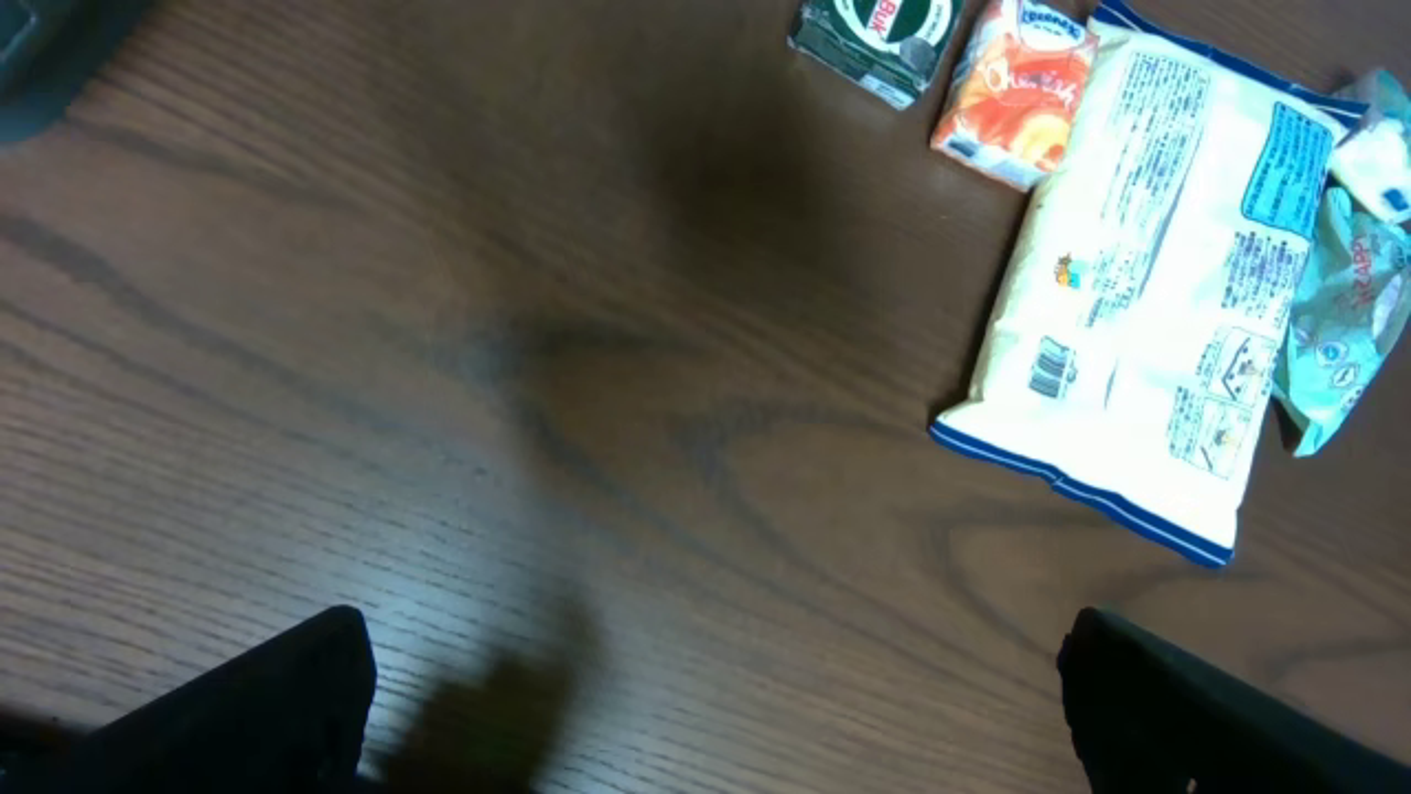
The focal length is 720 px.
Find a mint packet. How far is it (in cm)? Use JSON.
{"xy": [1354, 290], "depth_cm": 33.4}
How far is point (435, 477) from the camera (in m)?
0.272
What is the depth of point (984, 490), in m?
0.321
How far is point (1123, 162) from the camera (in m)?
0.309
